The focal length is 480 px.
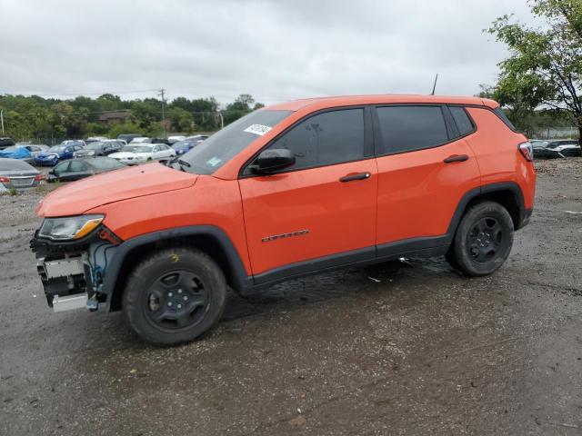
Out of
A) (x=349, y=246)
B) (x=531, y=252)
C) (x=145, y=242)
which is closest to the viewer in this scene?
(x=145, y=242)

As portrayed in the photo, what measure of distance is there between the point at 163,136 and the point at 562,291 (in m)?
77.7

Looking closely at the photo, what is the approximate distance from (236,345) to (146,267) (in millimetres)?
891

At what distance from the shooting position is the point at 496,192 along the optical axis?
4.75m

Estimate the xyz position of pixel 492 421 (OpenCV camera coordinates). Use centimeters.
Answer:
(113, 114, 267)

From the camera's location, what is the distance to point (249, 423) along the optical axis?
2.71 metres

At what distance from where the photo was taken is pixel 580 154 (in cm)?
2383

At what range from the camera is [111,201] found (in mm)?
3270

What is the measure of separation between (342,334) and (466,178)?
1920 millimetres

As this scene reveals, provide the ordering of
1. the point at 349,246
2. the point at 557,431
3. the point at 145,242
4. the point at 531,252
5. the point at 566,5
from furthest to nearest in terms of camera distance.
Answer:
the point at 566,5 → the point at 531,252 → the point at 349,246 → the point at 145,242 → the point at 557,431

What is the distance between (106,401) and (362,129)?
2.83m

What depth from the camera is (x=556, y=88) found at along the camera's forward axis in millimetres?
19094

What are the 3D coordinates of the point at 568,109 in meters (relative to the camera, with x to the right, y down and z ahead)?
(11.50, -4.50, 19.73)

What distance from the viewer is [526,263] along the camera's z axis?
533 centimetres

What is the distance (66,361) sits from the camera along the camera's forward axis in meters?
3.44

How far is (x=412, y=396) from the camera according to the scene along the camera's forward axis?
2.91 meters

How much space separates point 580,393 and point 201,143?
141 inches

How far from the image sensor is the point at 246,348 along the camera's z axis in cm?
354

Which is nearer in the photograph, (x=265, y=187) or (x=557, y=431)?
(x=557, y=431)

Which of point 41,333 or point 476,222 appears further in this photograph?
point 476,222

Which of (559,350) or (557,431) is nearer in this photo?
(557,431)

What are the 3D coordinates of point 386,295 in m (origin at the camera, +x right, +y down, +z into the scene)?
(0.90, 0.73, 4.47)

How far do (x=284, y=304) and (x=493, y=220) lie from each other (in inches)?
89.4
